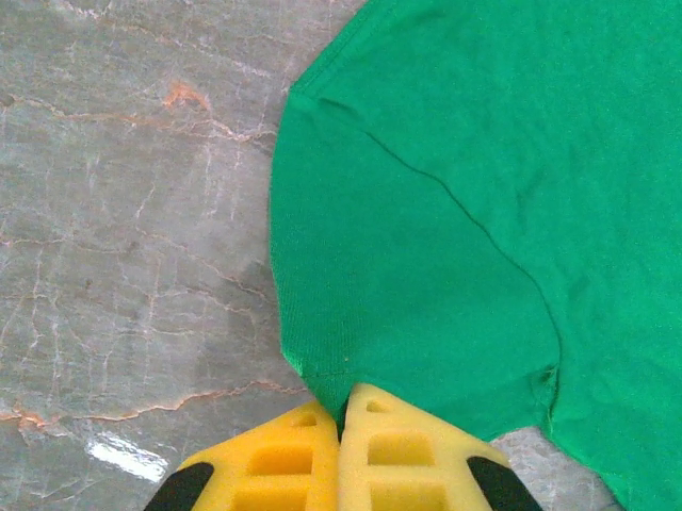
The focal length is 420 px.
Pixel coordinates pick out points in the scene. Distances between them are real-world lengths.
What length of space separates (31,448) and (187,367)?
0.216 feet

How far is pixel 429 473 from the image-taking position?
0.198 feet

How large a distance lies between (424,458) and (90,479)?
0.162 metres

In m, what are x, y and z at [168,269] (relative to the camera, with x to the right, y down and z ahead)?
(-0.072, 0.006, 0.180)

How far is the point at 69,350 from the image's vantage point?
0.170m

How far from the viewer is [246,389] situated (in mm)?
182

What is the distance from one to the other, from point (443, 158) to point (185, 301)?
138 mm

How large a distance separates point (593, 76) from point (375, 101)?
0.124 m

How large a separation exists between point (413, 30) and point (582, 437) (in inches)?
8.59

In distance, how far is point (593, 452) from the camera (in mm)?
205

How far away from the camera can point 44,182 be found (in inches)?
6.84

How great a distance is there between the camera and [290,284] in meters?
0.183

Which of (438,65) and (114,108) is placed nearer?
(114,108)

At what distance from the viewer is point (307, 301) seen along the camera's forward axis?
0.181 m

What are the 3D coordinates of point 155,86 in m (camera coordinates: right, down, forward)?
(-0.080, -0.076, 0.185)

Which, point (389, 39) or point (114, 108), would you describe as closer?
point (114, 108)

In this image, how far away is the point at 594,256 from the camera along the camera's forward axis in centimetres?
21.4

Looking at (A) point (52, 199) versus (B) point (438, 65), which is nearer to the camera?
(A) point (52, 199)

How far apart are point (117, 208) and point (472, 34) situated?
191 mm

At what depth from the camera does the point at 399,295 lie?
7.49 inches

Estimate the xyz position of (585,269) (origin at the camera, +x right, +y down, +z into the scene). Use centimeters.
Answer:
(12.8, 0.7, 21.3)
